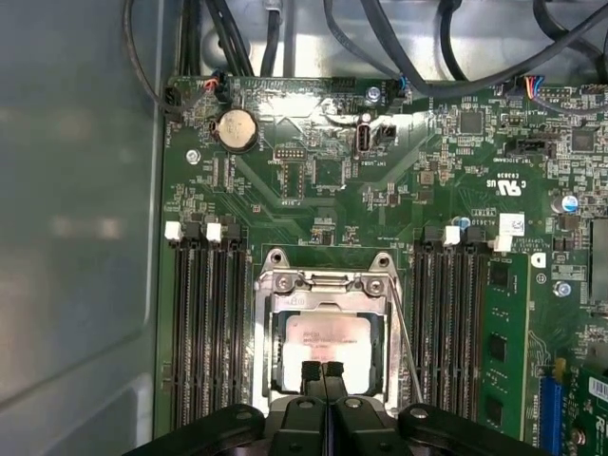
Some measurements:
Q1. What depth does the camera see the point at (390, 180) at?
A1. 19.7 cm

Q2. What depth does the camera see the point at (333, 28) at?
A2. 21.4 cm

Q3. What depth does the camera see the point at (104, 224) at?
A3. 15.3 cm

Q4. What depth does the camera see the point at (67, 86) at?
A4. 12.7 cm

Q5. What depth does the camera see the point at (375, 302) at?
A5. 19.0 cm

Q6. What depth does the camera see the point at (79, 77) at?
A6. 13.2 cm

